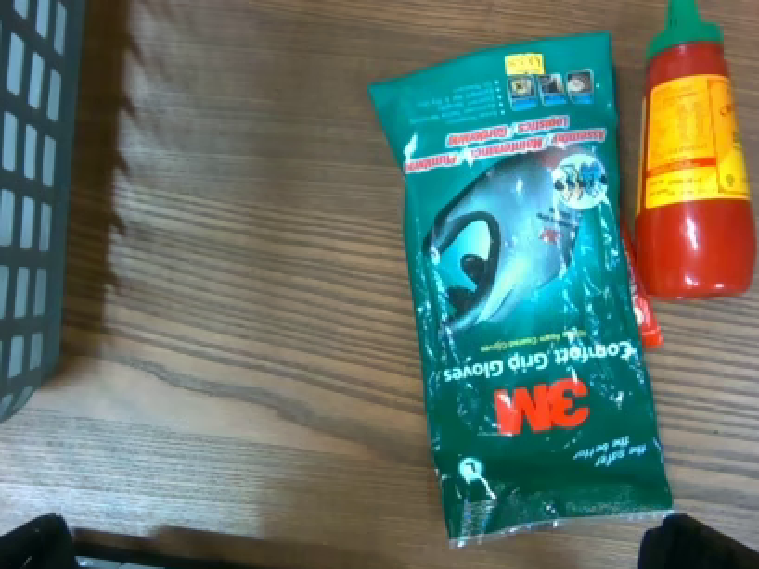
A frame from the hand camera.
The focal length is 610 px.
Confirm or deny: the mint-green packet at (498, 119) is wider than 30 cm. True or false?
false

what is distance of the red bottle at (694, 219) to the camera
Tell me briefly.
About 32.3 cm.

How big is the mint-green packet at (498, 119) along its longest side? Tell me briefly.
28.2 cm end to end.

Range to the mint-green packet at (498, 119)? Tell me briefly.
Roughly 34.0 cm from the viewpoint.

